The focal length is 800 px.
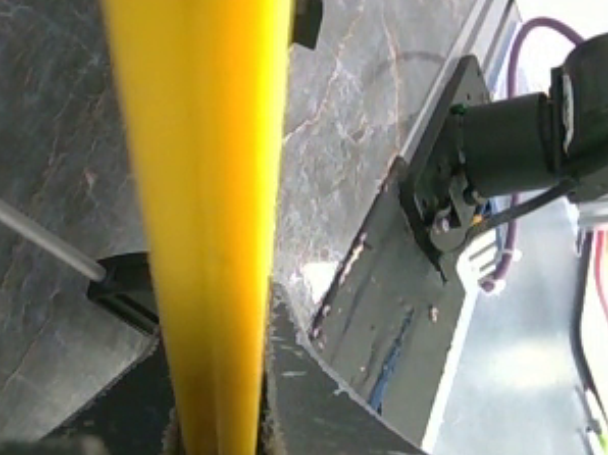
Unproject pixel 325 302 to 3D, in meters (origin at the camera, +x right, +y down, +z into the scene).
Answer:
(0.009, 0.035, 0.380)

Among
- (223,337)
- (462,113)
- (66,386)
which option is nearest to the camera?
(223,337)

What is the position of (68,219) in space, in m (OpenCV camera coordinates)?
(-0.073, -0.003, 0.242)

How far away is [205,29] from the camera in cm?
4.4

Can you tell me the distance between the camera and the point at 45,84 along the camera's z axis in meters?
0.24

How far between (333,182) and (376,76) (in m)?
0.10

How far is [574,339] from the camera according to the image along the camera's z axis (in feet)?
2.63

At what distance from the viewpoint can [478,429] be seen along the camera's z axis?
0.53 metres

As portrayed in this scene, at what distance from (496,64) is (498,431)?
12.35 inches

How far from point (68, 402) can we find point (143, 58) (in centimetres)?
20.7

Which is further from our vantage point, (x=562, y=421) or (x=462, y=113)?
(x=562, y=421)

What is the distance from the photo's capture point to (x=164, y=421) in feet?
0.28

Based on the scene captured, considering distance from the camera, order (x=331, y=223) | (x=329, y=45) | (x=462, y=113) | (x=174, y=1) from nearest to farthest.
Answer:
(x=174, y=1) → (x=331, y=223) → (x=329, y=45) → (x=462, y=113)

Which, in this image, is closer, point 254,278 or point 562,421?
point 254,278

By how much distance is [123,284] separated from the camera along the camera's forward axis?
0.825 ft

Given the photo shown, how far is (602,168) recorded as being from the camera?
46.8cm

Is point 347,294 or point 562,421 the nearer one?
point 347,294

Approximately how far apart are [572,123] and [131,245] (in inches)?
12.28

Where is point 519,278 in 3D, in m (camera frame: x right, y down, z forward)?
(0.172, 0.041, 0.665)

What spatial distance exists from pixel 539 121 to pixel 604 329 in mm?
476

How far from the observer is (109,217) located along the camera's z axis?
25.8 cm

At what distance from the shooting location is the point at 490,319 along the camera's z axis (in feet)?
1.92

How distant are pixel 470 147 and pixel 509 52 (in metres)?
0.26
